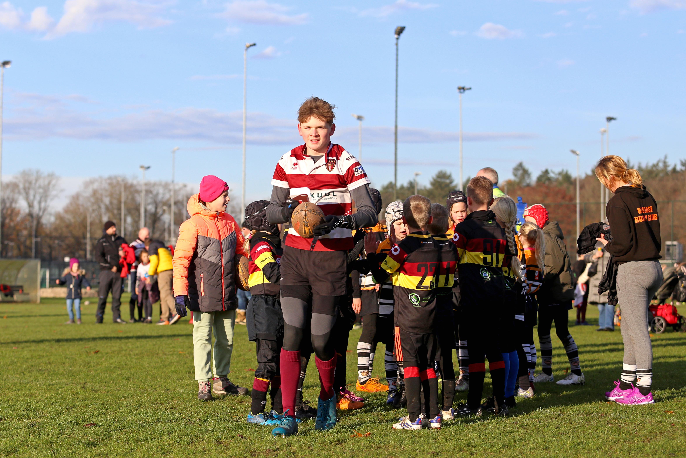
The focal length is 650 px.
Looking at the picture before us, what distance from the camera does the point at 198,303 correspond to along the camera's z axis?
633 centimetres

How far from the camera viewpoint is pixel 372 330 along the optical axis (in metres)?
6.63

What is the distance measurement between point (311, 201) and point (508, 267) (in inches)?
74.5

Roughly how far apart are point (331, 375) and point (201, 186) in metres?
2.59

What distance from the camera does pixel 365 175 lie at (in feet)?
15.2

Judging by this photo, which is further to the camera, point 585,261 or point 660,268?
point 585,261

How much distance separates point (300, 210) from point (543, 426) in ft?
7.92

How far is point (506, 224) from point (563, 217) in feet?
163

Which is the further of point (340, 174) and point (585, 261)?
point (585, 261)

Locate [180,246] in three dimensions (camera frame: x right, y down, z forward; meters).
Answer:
(-1.55, 0.17, 6.21)

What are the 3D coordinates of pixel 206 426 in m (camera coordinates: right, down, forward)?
(-1.02, 1.47, 4.83)

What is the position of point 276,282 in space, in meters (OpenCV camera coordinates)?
(-0.51, 0.41, 4.95)

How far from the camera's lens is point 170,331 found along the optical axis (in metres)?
13.8

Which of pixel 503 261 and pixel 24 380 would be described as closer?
pixel 503 261

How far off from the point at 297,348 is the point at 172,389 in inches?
108

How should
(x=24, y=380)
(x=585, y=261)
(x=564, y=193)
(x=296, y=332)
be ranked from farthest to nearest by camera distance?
1. (x=564, y=193)
2. (x=585, y=261)
3. (x=24, y=380)
4. (x=296, y=332)

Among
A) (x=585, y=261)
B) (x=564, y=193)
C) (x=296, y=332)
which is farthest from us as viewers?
(x=564, y=193)

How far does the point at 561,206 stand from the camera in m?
52.9

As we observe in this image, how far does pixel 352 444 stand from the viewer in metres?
4.28

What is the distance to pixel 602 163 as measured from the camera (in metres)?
6.09

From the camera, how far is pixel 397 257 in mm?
4844

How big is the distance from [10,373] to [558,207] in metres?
49.9

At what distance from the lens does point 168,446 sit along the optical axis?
425cm
